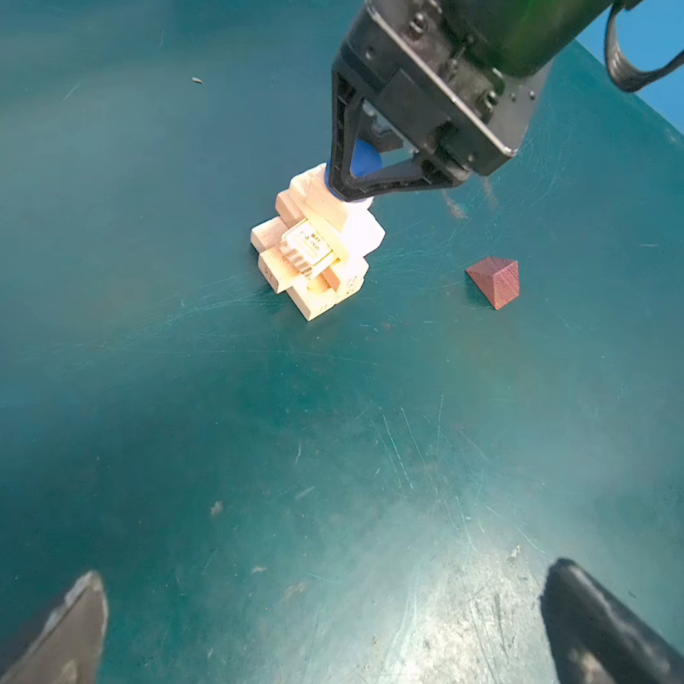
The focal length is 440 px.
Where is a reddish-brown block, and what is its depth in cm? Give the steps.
Location: (493, 273)
Endpoints: (486, 258), (513, 299)
Apparent span = √((513 − 486)² + (299 − 258)²) = 49 px
Physical span ≈ 3.8 cm
Distance from the camera = focal length × physical span / apparent span = 440 × 3.8 / 49 = 34.1 cm
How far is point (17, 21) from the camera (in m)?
0.363
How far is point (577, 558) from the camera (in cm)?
28.5
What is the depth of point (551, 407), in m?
0.326
